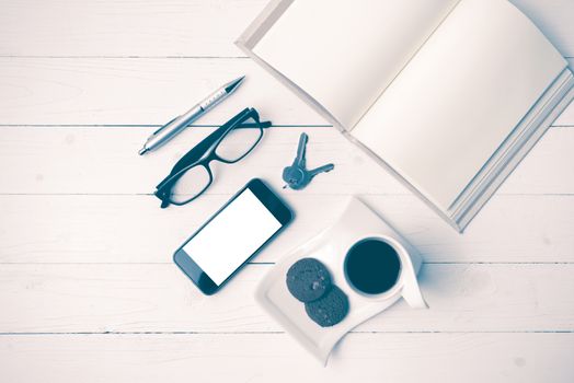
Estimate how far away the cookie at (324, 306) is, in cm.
61.4
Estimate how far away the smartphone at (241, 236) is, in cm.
65.3
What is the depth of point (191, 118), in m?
0.642
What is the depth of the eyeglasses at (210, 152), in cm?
65.2
